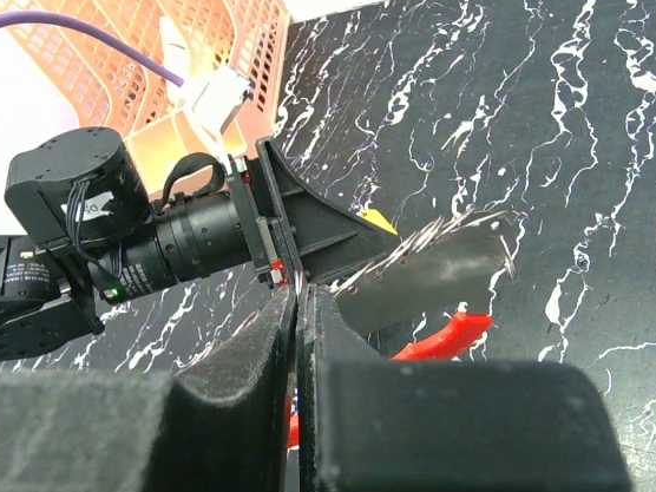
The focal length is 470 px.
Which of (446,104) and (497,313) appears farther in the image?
(446,104)

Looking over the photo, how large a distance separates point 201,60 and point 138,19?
0.396ft

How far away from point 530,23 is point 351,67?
204 mm

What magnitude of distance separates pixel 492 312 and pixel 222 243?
0.19 m

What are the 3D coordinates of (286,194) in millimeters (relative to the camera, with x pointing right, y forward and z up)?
(-26, 290, 33)

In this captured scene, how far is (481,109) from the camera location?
41.8 cm

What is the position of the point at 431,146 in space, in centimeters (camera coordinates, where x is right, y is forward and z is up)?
(9.6, 42.9, 9.2)

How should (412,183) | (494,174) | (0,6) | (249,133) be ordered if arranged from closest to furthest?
(494,174) < (412,183) < (249,133) < (0,6)

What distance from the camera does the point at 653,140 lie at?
12.69 inches

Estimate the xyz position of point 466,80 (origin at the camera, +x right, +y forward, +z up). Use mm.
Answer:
(134, 445, 160)

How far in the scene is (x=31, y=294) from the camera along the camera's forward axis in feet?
0.93

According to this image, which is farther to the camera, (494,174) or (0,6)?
(0,6)

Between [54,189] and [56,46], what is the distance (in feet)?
1.90

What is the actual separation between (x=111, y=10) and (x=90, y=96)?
0.17 m

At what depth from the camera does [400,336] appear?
0.36m

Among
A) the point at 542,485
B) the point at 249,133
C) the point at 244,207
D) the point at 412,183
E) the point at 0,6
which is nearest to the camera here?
the point at 542,485

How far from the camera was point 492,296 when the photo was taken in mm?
332

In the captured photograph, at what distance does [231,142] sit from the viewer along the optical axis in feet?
1.91

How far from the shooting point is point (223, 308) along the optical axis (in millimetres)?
476

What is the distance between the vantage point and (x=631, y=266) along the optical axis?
0.962ft

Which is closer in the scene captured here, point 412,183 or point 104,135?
point 104,135

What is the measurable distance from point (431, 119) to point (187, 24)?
37.8 centimetres

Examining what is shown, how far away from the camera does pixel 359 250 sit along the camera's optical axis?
31.1 centimetres
